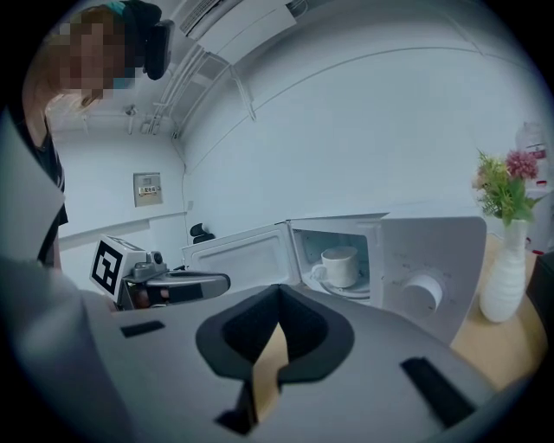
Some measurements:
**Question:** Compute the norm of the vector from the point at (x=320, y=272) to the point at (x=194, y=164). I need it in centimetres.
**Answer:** 246.7 cm

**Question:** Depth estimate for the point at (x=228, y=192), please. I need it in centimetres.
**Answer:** 153.0 cm

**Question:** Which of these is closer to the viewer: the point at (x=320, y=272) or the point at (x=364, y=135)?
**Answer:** the point at (x=320, y=272)

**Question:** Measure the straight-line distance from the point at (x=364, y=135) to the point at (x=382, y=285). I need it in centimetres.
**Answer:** 102.4 cm

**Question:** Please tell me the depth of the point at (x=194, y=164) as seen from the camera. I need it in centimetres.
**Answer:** 190.9 cm

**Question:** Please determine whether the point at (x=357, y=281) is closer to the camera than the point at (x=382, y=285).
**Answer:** no

